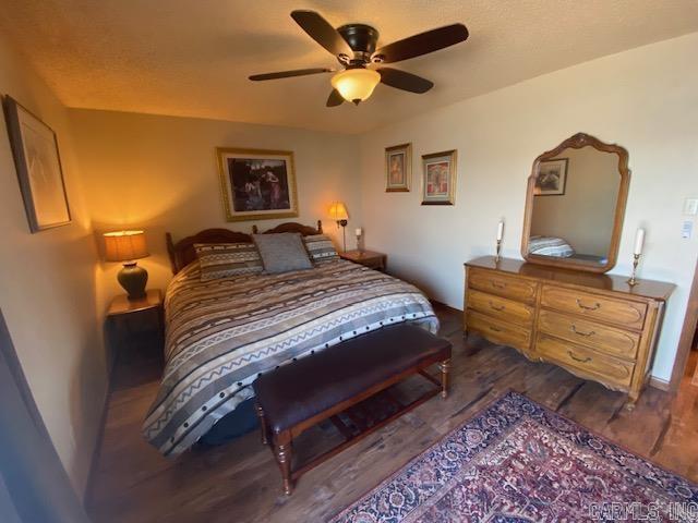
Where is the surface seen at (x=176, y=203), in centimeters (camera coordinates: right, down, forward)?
(-180, -61, 312)

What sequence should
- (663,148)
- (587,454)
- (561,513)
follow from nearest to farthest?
(561,513) < (587,454) < (663,148)

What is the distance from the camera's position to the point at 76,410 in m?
1.54

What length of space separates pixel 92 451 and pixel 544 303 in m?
3.02

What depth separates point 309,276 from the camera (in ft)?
9.00

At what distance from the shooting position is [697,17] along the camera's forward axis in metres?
1.57

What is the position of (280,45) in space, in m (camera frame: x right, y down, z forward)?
(-0.39, -1.25, 1.72)

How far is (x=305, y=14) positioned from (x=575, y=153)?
2.18m

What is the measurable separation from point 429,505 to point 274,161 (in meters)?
3.43

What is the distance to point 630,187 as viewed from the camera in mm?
2049

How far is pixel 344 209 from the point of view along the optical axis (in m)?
4.00

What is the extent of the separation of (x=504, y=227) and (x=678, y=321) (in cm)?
130

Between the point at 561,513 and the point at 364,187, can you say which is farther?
the point at 364,187

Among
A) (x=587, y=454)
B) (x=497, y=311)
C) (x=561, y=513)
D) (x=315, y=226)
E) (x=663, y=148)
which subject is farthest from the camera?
(x=315, y=226)

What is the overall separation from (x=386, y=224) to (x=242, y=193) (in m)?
1.88

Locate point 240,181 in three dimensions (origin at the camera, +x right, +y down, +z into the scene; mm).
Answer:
(-1235, -913, 3402)

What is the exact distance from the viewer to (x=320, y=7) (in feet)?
4.62

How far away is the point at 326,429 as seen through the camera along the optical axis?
1853 mm

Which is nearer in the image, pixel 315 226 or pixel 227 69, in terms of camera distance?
pixel 227 69

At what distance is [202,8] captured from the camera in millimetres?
1368

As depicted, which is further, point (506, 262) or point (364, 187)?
point (364, 187)

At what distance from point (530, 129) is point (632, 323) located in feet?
5.32

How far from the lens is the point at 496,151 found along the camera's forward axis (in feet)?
8.92
